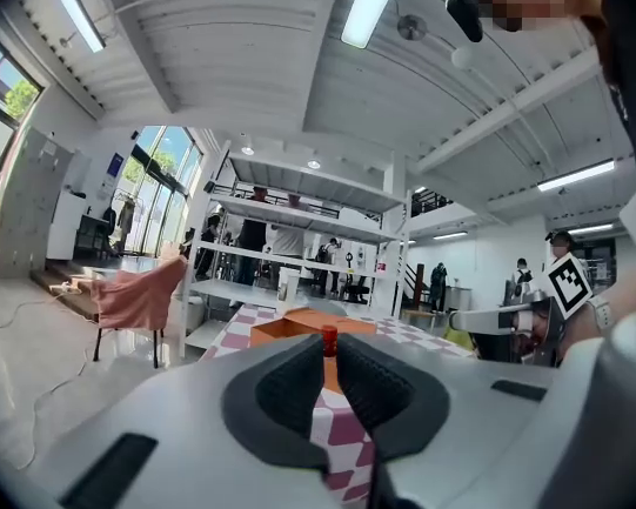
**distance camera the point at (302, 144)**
217.5 cm

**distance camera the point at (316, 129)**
212.4 cm

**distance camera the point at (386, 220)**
228.6 cm

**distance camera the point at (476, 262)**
392.6 cm

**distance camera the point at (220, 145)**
592.0 cm

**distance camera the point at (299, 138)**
212.6 cm

